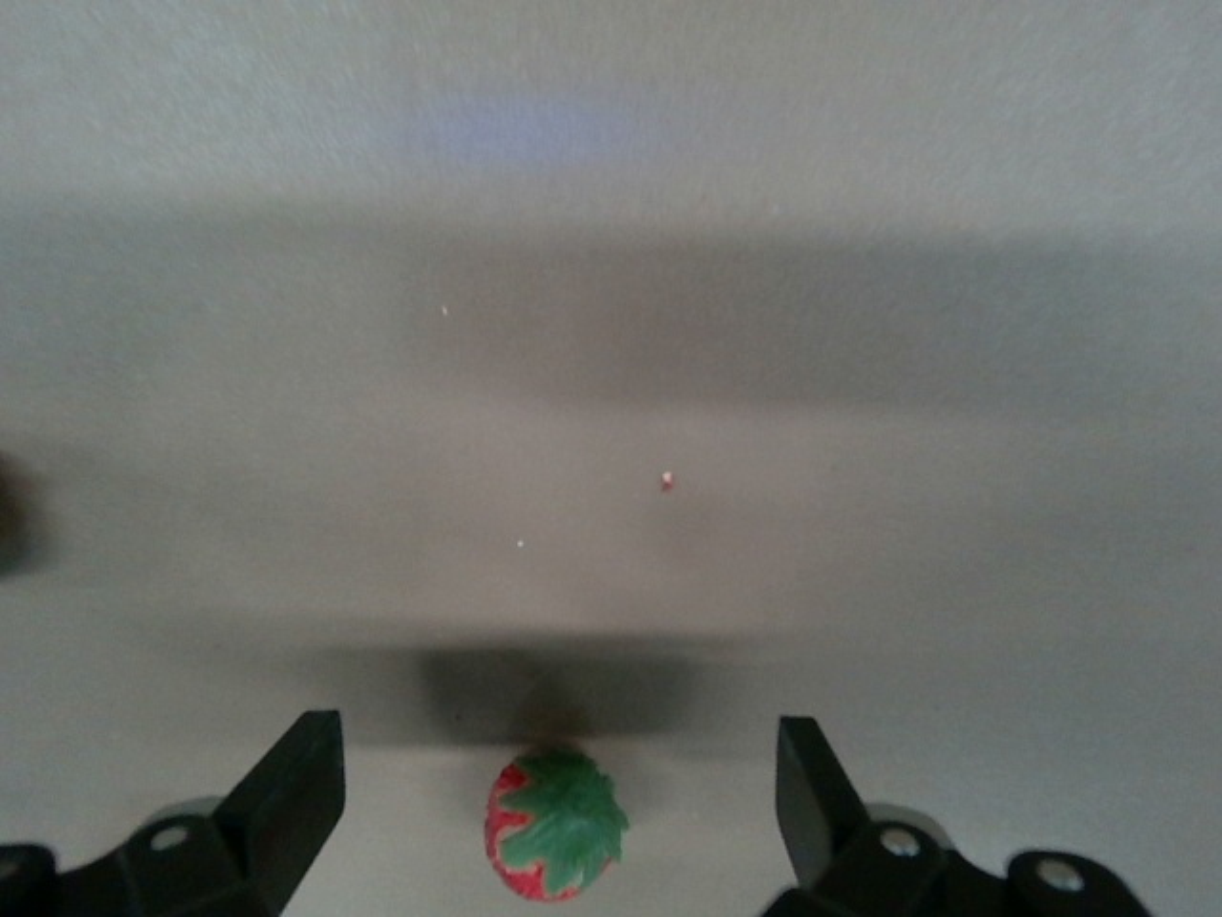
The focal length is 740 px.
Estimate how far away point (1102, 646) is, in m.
0.169
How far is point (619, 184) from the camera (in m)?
0.132
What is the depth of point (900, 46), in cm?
12.5
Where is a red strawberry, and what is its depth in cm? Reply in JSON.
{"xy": [554, 826], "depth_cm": 15.7}
